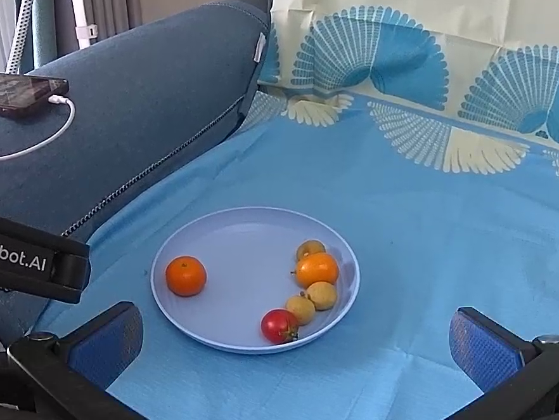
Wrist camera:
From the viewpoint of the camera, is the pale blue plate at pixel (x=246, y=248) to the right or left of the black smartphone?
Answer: Right.
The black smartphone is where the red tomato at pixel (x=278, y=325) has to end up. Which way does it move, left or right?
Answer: Left.
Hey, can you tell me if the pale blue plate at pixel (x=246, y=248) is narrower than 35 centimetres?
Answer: Yes.
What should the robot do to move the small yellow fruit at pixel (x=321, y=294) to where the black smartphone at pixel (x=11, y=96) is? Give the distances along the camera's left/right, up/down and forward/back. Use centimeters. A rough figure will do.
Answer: 31 centimetres to the left, 19 centimetres up, 0 centimetres forward.
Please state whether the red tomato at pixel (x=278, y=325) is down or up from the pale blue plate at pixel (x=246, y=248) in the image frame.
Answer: Down.
